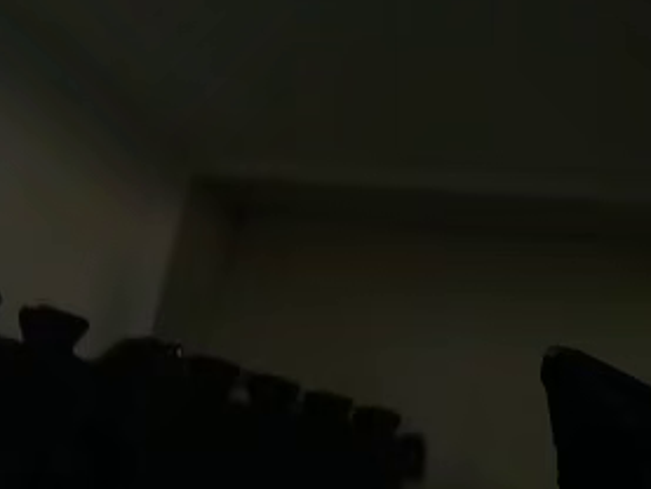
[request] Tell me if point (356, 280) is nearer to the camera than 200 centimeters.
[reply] yes
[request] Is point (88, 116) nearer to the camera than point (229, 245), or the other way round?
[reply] point (88, 116)
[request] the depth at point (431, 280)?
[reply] 77.5 centimeters
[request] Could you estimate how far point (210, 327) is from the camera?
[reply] 82.4 centimeters
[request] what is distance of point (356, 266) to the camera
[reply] 79.9 centimeters
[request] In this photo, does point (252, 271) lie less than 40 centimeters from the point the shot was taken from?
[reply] no
